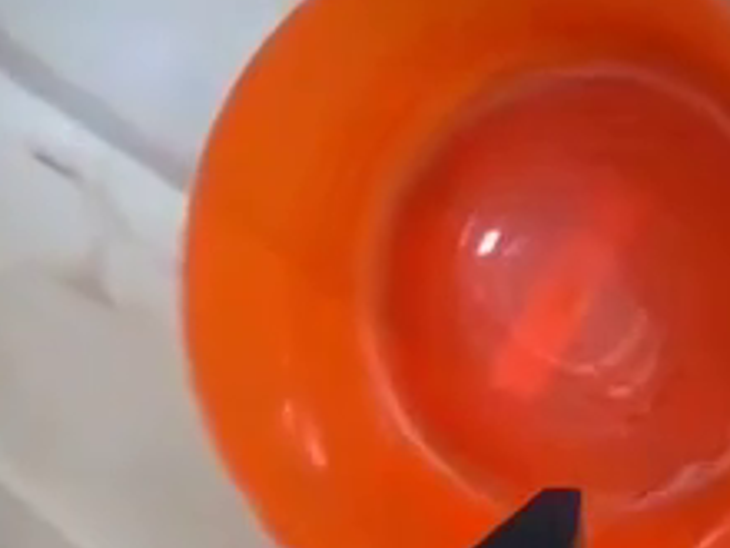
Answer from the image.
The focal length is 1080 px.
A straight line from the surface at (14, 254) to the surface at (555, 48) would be 150 millimetres long.
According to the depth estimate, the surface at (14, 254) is 288 millimetres from the camera.
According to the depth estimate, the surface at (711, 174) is 197 millimetres from the camera.
